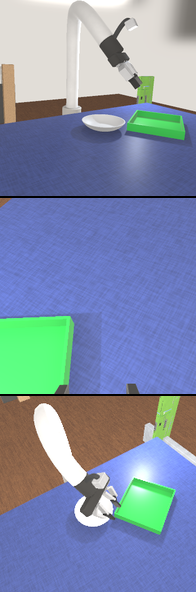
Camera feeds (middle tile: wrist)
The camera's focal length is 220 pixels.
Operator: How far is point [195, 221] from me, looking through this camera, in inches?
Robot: Somewhere near 19.4in.
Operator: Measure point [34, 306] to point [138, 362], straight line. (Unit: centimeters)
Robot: Around 22.1cm, point to point.
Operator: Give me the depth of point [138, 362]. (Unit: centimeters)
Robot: That's 32.7cm.
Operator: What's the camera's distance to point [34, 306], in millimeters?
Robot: It's 418mm away.
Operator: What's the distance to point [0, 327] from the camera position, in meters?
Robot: Depth: 0.393m.
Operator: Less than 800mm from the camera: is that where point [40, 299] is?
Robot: yep
